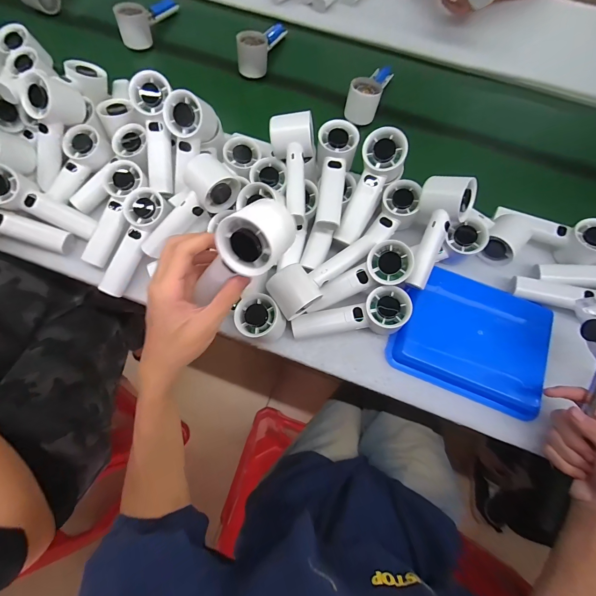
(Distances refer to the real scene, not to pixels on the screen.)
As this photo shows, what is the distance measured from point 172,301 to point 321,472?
0.383 meters

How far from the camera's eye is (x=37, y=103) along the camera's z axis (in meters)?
0.430

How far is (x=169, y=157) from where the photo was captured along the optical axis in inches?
17.90

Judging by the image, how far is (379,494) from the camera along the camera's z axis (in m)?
0.460

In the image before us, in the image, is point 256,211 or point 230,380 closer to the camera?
point 256,211

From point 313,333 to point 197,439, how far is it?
85.4cm

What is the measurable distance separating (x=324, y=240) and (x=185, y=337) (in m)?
0.238

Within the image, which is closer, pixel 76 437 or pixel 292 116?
pixel 292 116

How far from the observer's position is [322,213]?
16.20 inches

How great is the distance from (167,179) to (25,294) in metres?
0.353

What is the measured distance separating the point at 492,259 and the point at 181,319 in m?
0.440

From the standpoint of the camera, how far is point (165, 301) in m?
0.274

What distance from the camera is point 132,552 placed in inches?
11.04

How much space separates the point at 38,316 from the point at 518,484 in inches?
53.36

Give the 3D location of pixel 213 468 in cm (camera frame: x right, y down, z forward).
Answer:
(-29.2, 59.2, 106.1)

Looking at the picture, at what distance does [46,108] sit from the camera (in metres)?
0.429

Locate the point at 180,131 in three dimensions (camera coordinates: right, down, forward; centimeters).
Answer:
(-16.4, -23.2, 42.8)

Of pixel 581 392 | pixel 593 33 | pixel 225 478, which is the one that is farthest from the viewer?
pixel 225 478

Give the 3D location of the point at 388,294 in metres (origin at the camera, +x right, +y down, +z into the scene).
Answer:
(0.118, -0.005, 0.401)

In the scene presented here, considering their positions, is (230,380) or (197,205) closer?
(197,205)

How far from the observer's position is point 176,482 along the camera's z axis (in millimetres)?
343

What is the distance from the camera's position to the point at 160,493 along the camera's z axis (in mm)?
325

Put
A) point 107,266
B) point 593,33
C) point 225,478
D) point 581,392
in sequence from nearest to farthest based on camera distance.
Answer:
point 581,392
point 107,266
point 593,33
point 225,478
